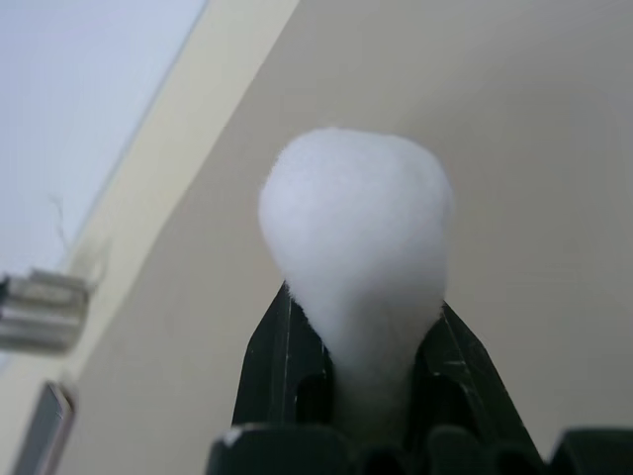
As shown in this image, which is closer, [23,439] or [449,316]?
[449,316]

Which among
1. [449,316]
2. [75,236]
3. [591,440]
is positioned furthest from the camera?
[75,236]

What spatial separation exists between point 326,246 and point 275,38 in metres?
0.310

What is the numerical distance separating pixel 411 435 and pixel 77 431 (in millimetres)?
418

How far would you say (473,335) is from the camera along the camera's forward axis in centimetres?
6.8

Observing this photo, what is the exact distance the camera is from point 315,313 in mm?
62

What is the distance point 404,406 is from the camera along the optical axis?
0.064 metres

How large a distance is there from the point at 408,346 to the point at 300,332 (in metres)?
0.018

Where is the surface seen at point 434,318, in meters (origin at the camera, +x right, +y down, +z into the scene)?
(0.020, 0.013, 0.066)

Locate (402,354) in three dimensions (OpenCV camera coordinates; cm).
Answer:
(1.4, 1.8, 6.2)

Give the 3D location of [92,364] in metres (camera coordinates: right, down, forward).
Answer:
(-0.223, 0.125, 0.386)

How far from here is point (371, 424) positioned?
0.064m

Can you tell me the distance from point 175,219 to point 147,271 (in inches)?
2.29

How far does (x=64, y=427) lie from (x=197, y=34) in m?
0.447

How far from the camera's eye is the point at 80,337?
0.426m

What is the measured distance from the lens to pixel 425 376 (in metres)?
0.060

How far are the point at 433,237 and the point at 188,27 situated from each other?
0.523 m

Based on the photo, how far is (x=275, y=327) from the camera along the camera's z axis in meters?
0.068

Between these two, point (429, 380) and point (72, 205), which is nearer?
point (429, 380)

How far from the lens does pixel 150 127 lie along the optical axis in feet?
1.528

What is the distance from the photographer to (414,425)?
0.212 ft

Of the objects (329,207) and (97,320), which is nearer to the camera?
(329,207)

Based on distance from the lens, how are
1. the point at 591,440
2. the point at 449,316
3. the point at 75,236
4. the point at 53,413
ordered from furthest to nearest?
the point at 75,236, the point at 53,413, the point at 449,316, the point at 591,440
